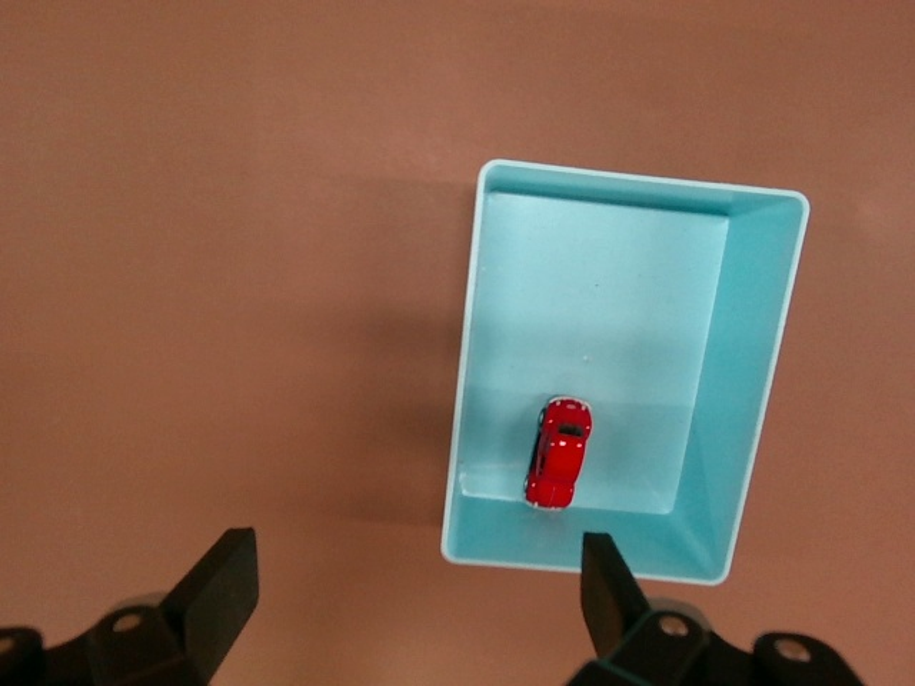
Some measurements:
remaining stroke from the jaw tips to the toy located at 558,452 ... 0.325 metres.
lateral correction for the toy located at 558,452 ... Right.
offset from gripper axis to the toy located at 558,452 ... 0.101 metres to the right and 0.074 metres down.
